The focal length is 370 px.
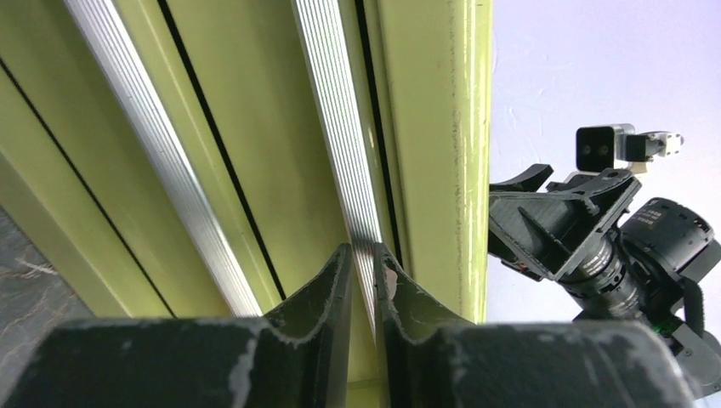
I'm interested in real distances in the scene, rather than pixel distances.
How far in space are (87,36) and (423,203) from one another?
0.401 feet

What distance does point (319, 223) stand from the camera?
0.16 metres

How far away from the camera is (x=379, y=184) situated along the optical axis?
0.460ft

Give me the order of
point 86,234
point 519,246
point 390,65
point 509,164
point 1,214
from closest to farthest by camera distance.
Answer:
point 390,65 < point 1,214 < point 86,234 < point 519,246 < point 509,164

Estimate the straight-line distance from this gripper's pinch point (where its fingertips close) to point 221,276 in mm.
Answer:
63

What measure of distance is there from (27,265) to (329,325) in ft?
0.47

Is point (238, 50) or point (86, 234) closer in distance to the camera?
point (238, 50)

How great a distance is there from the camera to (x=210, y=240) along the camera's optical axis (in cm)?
15.0

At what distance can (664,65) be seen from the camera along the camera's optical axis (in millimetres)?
515

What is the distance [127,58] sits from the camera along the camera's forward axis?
0.11 metres

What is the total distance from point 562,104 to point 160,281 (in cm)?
56.4

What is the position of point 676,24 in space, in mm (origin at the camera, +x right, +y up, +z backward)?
(425, 248, -500)

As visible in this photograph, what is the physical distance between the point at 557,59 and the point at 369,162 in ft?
1.70

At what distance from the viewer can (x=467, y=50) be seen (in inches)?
4.44

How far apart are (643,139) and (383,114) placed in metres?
0.29

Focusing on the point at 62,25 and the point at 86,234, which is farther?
the point at 86,234

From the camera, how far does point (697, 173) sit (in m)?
0.55

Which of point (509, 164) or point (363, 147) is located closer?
point (363, 147)

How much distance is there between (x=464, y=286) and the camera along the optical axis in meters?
0.16

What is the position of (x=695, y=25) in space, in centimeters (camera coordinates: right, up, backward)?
(45.0, 24.6, -49.8)

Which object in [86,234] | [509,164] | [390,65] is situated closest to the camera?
[390,65]

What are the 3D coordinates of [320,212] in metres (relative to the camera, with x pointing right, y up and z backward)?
(-0.019, -0.003, -0.155)

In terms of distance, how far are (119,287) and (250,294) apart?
66 millimetres

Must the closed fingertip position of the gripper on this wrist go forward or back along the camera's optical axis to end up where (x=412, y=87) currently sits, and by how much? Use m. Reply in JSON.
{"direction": "back", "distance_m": 0.031}

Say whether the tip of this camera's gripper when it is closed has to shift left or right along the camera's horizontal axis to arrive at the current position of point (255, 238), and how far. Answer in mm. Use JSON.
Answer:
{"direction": "left", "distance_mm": 48}

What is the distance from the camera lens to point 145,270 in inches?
7.04

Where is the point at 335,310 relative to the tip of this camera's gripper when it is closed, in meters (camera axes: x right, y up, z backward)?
(-0.005, -0.005, 0.067)
